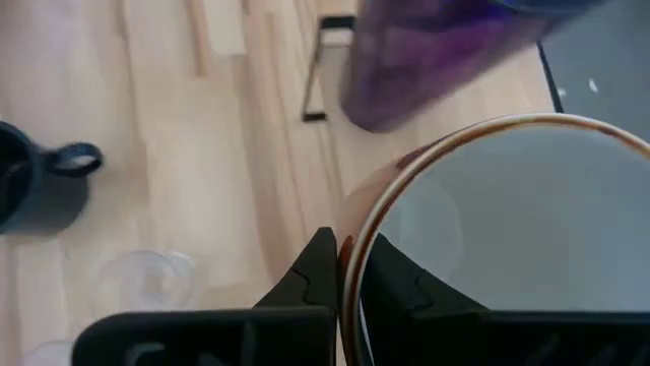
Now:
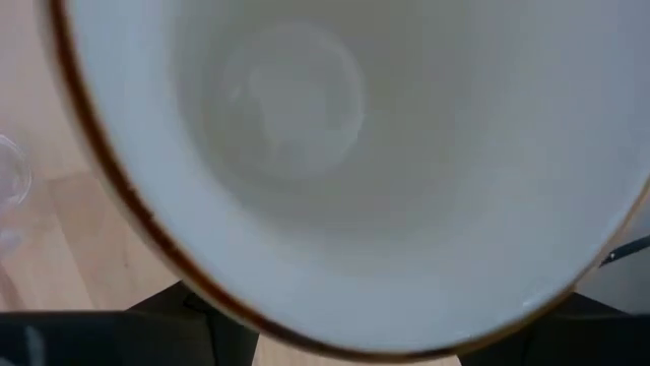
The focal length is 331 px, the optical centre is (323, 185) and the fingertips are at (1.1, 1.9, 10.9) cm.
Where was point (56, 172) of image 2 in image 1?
[218, 283]
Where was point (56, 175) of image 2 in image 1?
[218, 285]
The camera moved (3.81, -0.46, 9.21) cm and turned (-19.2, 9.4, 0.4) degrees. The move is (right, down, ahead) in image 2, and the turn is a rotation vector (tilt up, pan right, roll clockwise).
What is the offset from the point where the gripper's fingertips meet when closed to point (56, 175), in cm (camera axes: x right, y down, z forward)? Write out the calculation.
Match in image 1: (218, 285)
Lens distortion: small
Corrected for the turn = (218, 285) rotated by (19.2, -9.4, -0.4) degrees = (161, 175)
Disparity in x = 161 − 56 = 105 px
Pixels from centre = 161 − 323 = -162 px
Depth = (focal length × move right − pixels from centre × move ahead) / disparity = (331 × 3.81 − (-162) × 9.21) / 105 = (1261.11 − (-1492.02)) / 105 = 2753.13 / 105 = 26.2 cm
Right of the camera ≈ -21.5 cm
Down from the camera ≈ -0.8 cm
Offset = (right, down, depth) − fingertips = (-21.5, -0.8, 26.2) − (1.1, 1.9, 10.9) = (-22.6, -2.7, 15.3) cm
Is that point where the fingertips would close? no
